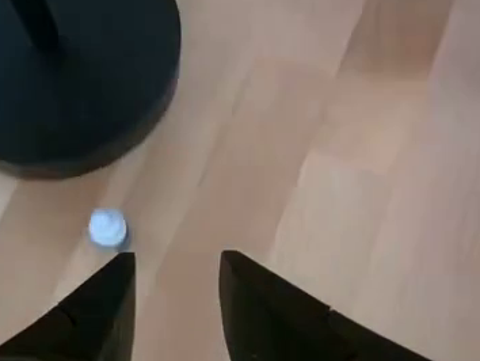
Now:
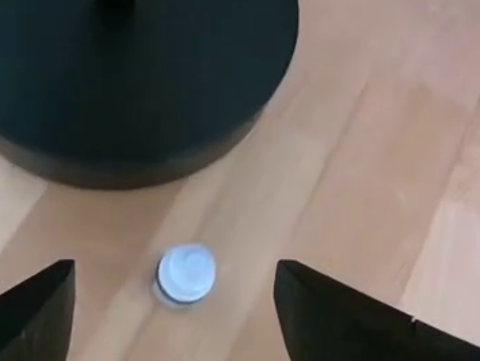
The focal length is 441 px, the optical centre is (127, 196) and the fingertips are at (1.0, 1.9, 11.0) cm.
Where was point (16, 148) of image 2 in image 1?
out of view
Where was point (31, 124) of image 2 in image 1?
[1, 141]
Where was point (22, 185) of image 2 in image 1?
[0, 184]
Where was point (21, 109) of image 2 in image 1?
out of view
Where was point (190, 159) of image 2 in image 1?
[114, 148]
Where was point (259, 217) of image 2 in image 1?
[171, 184]
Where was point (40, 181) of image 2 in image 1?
[12, 180]
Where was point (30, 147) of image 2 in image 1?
[2, 158]
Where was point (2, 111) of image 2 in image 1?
out of view
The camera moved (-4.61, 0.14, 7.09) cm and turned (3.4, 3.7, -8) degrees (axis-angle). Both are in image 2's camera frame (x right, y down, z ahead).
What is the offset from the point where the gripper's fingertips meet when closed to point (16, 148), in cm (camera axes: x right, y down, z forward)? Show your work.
Same point in image 1: out of view, so can't triangulate
Estimated depth ≈ 16.6 cm
Right of the camera = (x - centre x) * depth / focal length = (16 - 127) * 16.6 / 441 = -4.2 cm
Down from the camera = (y - centre y) * depth / focal length = (148 - 196) * 16.6 / 441 = -1.8 cm
From the fingertips = (right, down, depth) - fingertips = (-4.2, -1.8, 16.6) - (1.0, 1.9, 11.0) = (-5.2, -3.7, 5.6) cm
Between the fingers? no
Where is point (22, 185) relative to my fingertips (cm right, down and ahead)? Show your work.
Same point in image 1: (0, 184)
Lens distortion: small
Corrected for the turn = (0, 184) rotated by (-3.4, -3.7, 8) degrees = (-30, 190)
Shift in x = -30 - 22 = -52 px
Pixels from centre = -30 - 127 = -157 px
Depth = (focal length * move right - pixels from centre * move ahead) / shift = (441 * (-4.61) - (-157) * 7.09) / (-52) = (-2033.01 - (-1113.13)) / (-52) = -919.88 / (-52) = 17.7 cm
Right of the camera = (x - centre x) * depth / focal length = (22 - 127) * 17.7 / 441 = -4.2 cm
Down from the camera = (y - centre y) * depth / focal length = (185 - 196) * 17.7 / 441 = -0.4 cm
From the fingertips = (right, down, depth) - fingertips = (-4.2, -0.4, 17.7) - (1.0, 1.9, 11.0) = (-5.2, -2.3, 6.7) cm
Between the fingers? no
